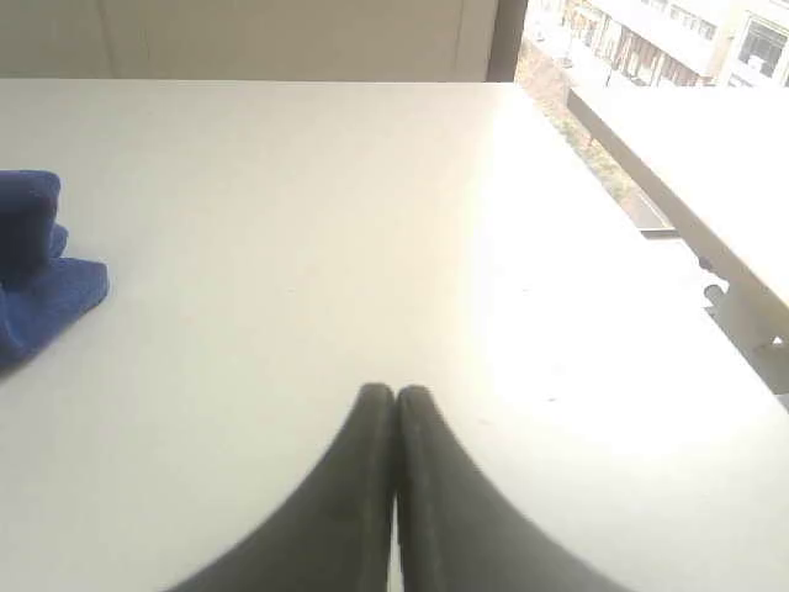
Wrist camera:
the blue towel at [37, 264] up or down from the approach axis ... down
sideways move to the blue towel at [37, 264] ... 196 millimeters left
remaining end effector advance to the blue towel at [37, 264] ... 224 millimeters
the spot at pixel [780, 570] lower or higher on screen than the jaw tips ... lower
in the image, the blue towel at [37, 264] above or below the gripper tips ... above
